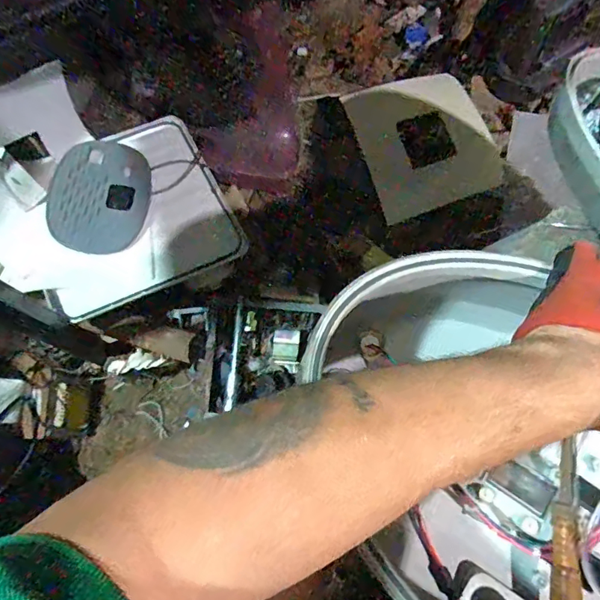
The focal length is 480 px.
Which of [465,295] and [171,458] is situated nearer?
[171,458]

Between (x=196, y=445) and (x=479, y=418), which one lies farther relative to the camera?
(x=479, y=418)

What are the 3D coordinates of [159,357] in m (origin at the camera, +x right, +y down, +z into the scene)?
(-0.220, 0.093, 0.735)

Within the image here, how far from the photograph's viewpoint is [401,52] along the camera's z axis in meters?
1.014

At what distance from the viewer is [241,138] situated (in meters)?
0.851

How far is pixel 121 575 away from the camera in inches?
6.12

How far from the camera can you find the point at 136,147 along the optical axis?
2.653 feet

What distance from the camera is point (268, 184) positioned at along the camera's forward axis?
88.0 cm

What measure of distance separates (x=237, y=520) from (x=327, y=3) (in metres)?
1.023

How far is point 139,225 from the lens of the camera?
0.753 meters

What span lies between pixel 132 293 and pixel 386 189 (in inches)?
20.16

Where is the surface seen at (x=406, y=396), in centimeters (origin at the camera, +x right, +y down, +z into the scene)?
(5.3, 4.9, 23.3)

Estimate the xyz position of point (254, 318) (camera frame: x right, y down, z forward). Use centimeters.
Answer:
(-7.5, 3.4, 77.8)

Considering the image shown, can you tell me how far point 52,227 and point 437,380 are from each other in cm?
65.8

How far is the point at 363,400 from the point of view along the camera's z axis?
0.225 m

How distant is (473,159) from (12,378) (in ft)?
2.832

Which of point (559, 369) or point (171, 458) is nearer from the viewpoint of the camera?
point (171, 458)

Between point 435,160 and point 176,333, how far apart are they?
57.5 cm

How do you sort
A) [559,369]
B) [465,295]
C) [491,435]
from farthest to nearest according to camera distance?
[465,295]
[559,369]
[491,435]

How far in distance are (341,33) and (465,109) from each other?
0.962 ft

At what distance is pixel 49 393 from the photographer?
733 mm

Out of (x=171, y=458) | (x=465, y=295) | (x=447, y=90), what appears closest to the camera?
(x=171, y=458)

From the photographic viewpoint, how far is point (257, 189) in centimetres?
87.4
